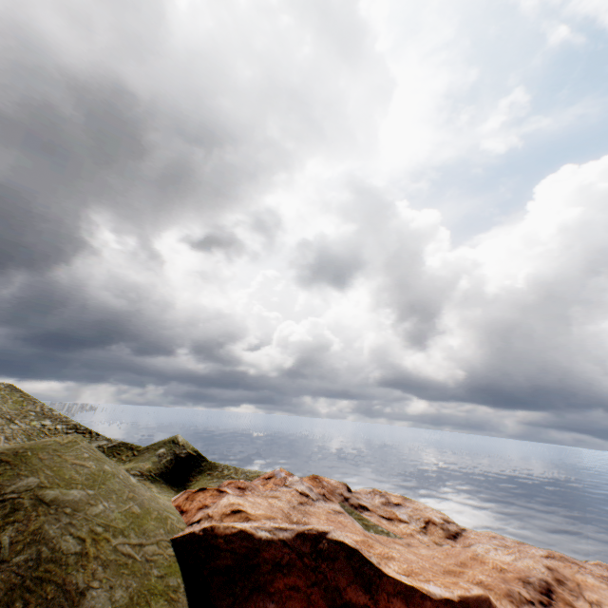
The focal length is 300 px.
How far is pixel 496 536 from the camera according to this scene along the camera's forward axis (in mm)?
40781

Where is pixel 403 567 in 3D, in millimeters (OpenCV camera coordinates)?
(6756, 17940, 20688)

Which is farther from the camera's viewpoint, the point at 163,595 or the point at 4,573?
the point at 163,595

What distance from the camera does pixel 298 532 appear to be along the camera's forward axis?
19.2 m

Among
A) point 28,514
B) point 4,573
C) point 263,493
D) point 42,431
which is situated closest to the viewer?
point 4,573

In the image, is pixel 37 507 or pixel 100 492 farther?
pixel 100 492

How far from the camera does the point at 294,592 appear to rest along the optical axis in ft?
56.1

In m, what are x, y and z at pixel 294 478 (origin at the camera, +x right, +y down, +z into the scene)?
(-0.93, 18.01, 31.41)

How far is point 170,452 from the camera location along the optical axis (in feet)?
122

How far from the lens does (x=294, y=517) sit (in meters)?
24.7

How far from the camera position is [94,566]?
1395 centimetres

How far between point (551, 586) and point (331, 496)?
20.5 metres

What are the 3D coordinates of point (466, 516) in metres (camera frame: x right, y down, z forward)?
(40.73, 53.08, 76.00)

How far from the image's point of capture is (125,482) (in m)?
20.1

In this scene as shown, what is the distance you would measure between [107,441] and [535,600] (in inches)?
1899

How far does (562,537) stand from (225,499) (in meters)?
87.6

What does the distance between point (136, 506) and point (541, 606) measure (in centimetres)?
3178

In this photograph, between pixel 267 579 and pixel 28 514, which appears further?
pixel 267 579

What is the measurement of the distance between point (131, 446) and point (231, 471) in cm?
1472

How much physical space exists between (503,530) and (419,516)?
5059 centimetres

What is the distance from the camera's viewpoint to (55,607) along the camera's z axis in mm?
12109

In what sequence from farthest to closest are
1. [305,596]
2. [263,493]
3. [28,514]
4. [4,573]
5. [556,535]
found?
[556,535] → [263,493] → [305,596] → [28,514] → [4,573]

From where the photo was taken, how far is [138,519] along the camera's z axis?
17766mm
